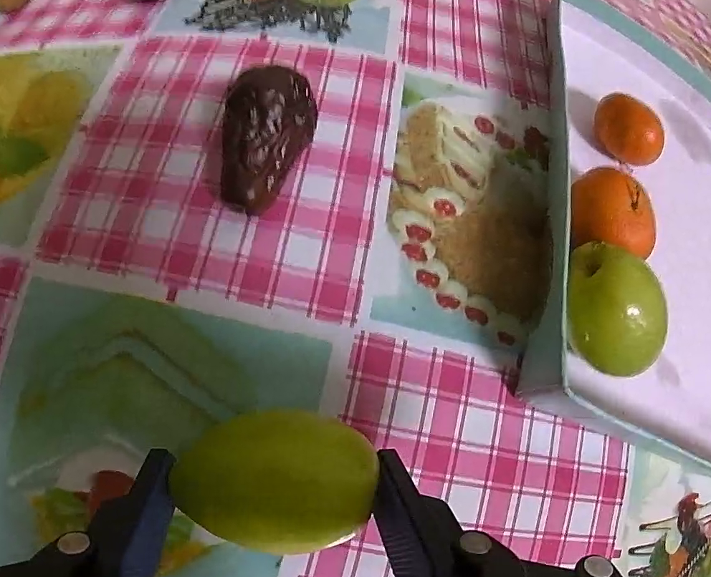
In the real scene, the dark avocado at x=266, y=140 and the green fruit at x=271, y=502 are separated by 10.6 cm, point to point.
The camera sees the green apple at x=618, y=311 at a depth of 11.7 cm.
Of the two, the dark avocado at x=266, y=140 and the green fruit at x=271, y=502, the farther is the dark avocado.
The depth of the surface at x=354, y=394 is 13.5 cm.
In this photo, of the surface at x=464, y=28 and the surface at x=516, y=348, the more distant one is the surface at x=464, y=28.
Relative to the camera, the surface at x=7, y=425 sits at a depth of 11.0 cm.
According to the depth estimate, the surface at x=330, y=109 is 16.8 cm from the camera.
